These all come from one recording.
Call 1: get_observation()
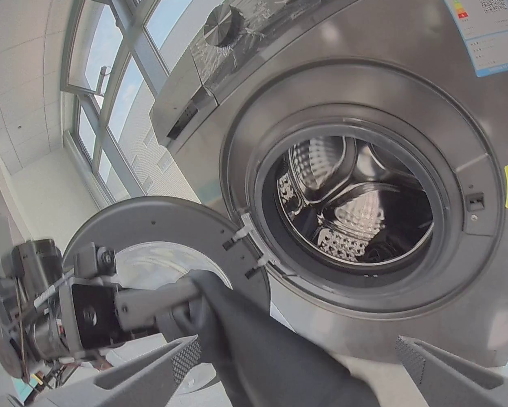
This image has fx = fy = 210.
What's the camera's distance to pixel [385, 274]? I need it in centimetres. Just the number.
33.9

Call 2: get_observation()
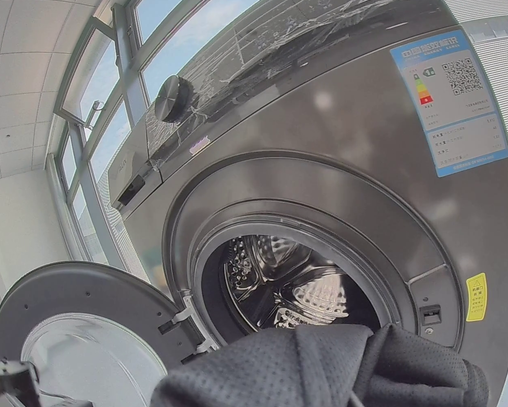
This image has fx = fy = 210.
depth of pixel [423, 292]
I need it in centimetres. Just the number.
14.8

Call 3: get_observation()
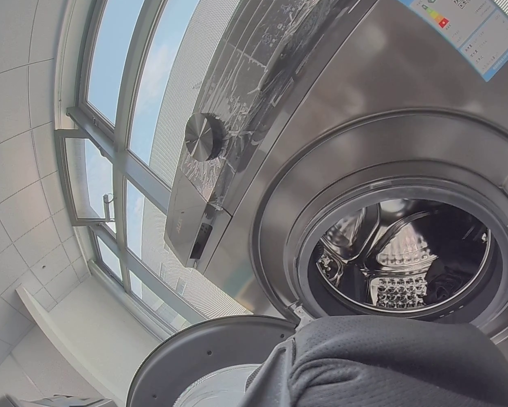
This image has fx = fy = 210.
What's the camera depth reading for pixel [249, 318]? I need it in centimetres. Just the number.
33.5

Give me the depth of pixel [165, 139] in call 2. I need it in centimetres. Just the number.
27.2

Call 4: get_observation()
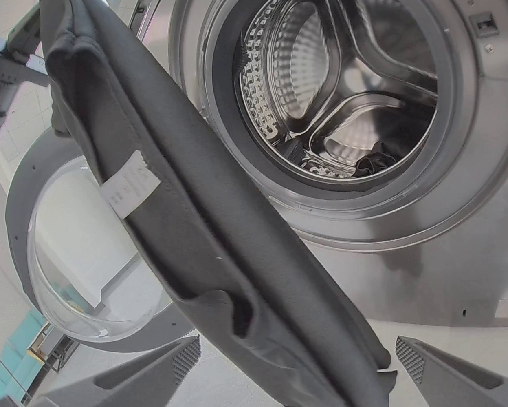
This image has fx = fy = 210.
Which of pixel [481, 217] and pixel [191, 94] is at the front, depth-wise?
pixel [481, 217]

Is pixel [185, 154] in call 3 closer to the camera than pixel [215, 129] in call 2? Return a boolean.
False

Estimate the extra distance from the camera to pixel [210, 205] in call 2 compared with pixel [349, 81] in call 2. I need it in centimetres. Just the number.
12.7

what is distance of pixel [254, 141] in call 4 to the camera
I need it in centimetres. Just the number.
37.4

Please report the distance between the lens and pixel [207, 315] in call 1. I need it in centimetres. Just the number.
12.8

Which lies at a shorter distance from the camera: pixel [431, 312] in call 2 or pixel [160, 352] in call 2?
pixel [431, 312] in call 2

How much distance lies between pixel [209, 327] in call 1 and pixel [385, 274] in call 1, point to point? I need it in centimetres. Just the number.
35.9

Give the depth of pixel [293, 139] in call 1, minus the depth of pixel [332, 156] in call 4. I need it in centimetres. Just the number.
-27.4

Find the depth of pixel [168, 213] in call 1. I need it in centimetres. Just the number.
37.5

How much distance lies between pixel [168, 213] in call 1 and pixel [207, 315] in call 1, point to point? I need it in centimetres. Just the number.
28.1

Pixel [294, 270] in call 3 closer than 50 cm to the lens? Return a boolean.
True

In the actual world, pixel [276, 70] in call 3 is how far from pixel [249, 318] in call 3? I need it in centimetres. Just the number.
35.7

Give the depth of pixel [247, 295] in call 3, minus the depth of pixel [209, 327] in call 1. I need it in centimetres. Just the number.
27.3

